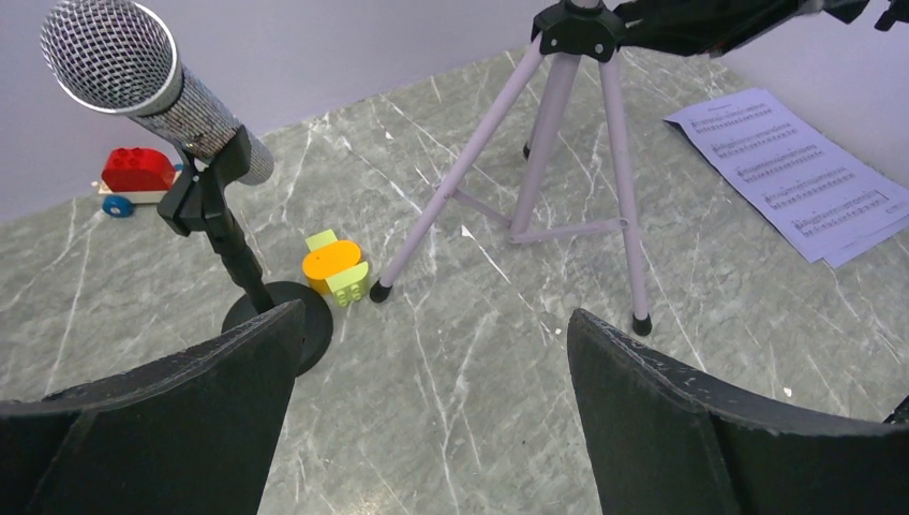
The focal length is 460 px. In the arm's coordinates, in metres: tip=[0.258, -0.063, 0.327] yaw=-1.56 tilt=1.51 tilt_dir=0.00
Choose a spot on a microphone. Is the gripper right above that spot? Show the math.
Microphone: pixel (108, 45)
Spot straight below the gripper: (430, 488)
Offset right in the image ≈ -0.142 m
Offset up in the image ≈ 0.114 m
Image right, in the arm's axes = (cos(yaw), sin(yaw)) = (cos(-1.56), sin(-1.56)) = (0.011, -1.000)
Image up, in the arm's axes = (-sin(yaw), cos(yaw)) = (1.000, 0.011)
Move = offset right × image right + offset up × image up = -0.142 × (0.011, -1.000) + 0.114 × (1.000, 0.011) = (0.112, 0.143) m
New position = tip + move = (0.258, -0.063) + (0.112, 0.143) = (0.370, 0.080) m
Length of the move = √(0.112² + 0.143²) = 0.182 m
Lined up (within 0.02 m)? 0.182 ≥ 0.02, so no
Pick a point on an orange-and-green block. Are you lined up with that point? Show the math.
Orange-and-green block: pixel (336, 273)
Spot straight below the gripper: (430, 488)
Offset right in the image ≈ -0.106 m
Offset up in the image ≈ 0.198 m
Image right, in the arm's axes = (cos(yaw), sin(yaw)) = (cos(-1.56), sin(-1.56)) = (0.011, -1.000)
Image up, in the arm's axes = (-sin(yaw), cos(yaw)) = (1.000, 0.011)
Move = offset right × image right + offset up × image up = -0.106 × (0.011, -1.000) + 0.198 × (1.000, 0.011) = (0.197, 0.108) m
New position = tip + move = (0.258, -0.063) + (0.197, 0.108) = (0.455, 0.045) m
Length of the move = √(0.197² + 0.108²) = 0.225 m
Lined up (within 0.02 m)? 0.225 ≥ 0.02, so no
